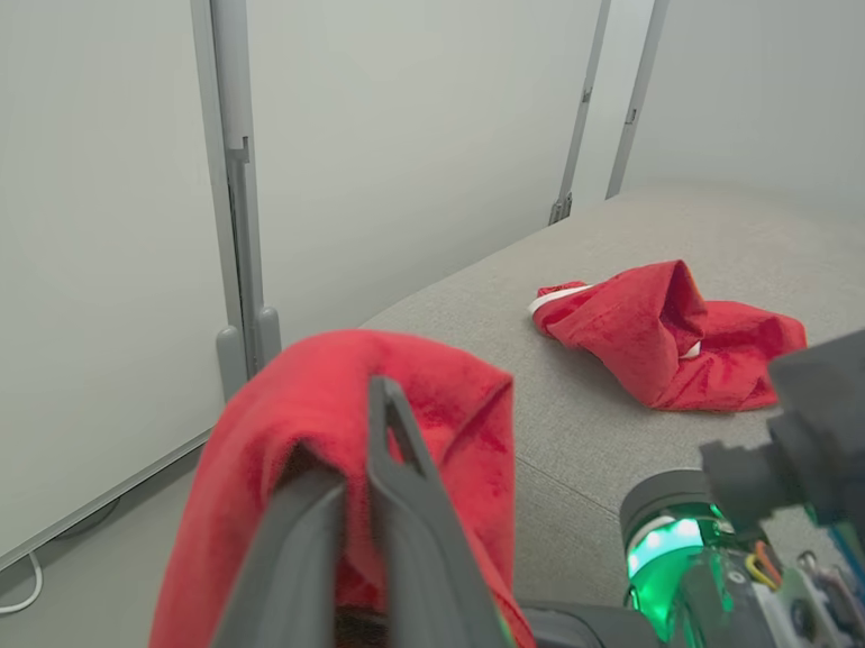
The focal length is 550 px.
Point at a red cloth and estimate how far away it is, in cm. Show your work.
Position in the image: (638, 319)
Endpoints: (632, 395), (692, 280)
Size in pixels = √((692 - 632)² + (395 - 280)²) = 130 px
Real size ≈ 10.4 cm
Depth = focal length × real size / size in pixels = 550 × 10.4 / 130 = 44.0 cm
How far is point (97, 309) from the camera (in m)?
0.649
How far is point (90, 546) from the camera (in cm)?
77.8
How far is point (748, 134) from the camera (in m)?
1.200
